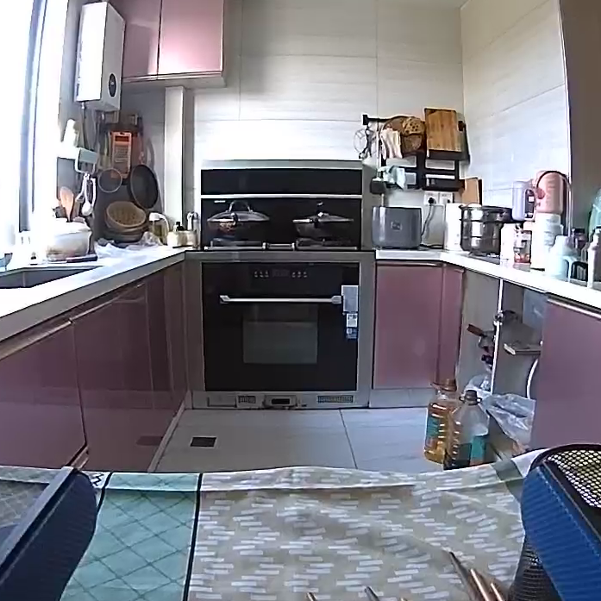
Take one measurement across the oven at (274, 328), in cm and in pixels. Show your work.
True span ≈ 87.6 cm
Endpoints: (191, 328), (372, 328)
Span in the image = 372 − 191 = 181 px
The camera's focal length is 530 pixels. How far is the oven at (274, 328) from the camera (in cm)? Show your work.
Depth = focal length × true span / span in the image = 530 × 87.6 / 181 = 256.5 cm
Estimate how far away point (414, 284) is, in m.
2.544
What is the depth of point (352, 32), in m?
2.823
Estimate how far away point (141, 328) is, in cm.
181.3
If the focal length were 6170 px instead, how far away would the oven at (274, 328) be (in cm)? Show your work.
Depth = focal length × true span / span in the image = 6170 × 87.6 / 181 = 2986.1 cm
